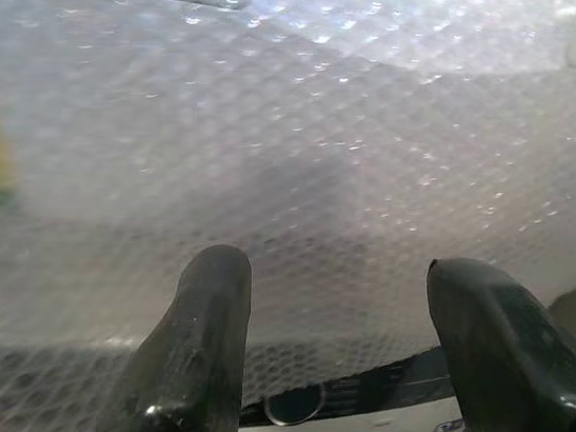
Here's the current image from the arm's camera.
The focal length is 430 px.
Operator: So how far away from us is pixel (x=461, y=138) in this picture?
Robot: 19.8 cm.
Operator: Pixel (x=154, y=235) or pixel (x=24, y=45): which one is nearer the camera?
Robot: Pixel (x=24, y=45).
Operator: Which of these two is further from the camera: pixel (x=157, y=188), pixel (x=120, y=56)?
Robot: Pixel (x=157, y=188).
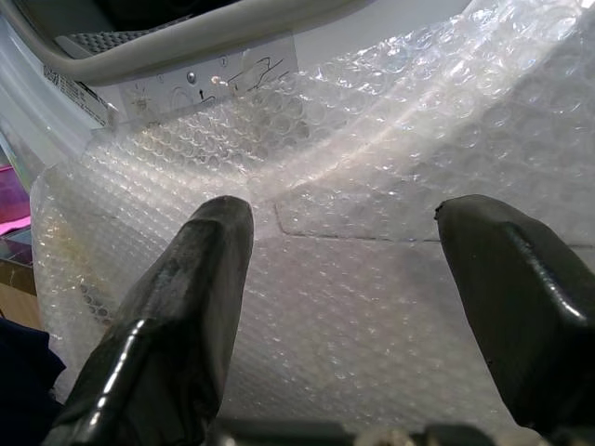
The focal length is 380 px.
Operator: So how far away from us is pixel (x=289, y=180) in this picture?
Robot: 15.8 cm.
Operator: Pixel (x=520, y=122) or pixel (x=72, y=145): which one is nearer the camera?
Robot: Pixel (x=520, y=122).
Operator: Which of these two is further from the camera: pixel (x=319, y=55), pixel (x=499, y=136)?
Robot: Pixel (x=319, y=55).
